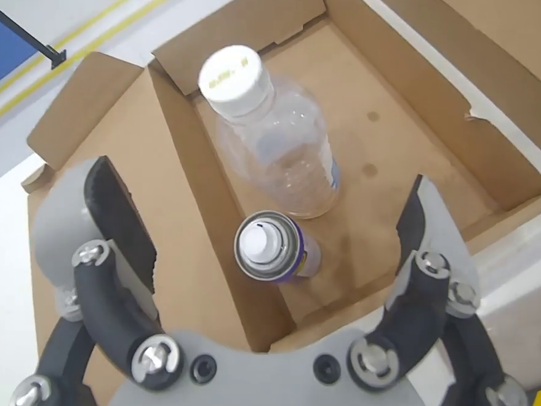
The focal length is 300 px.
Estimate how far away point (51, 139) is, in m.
0.36
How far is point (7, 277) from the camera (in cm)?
36.9
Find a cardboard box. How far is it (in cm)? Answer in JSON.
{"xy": [418, 120], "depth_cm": 27.7}
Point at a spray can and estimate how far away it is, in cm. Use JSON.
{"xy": [272, 250], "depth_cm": 17.0}
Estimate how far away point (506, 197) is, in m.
0.22
